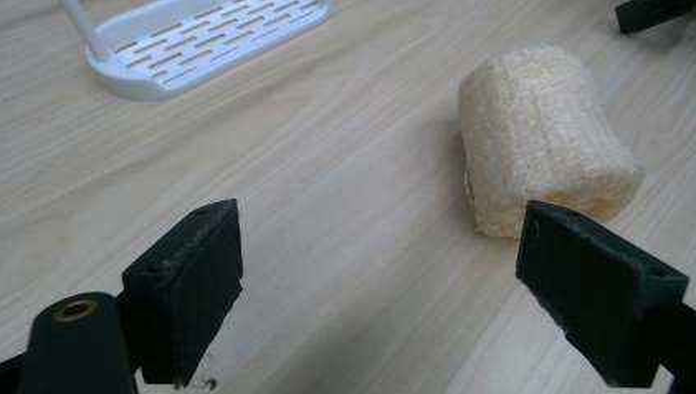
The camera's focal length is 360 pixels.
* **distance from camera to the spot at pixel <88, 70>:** 8.5 in
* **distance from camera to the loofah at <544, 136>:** 5.4 in
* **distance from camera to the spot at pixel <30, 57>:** 8.6 in
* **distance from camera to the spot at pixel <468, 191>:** 6.9 in
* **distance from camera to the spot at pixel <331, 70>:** 9.1 in
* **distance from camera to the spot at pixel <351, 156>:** 7.7 in
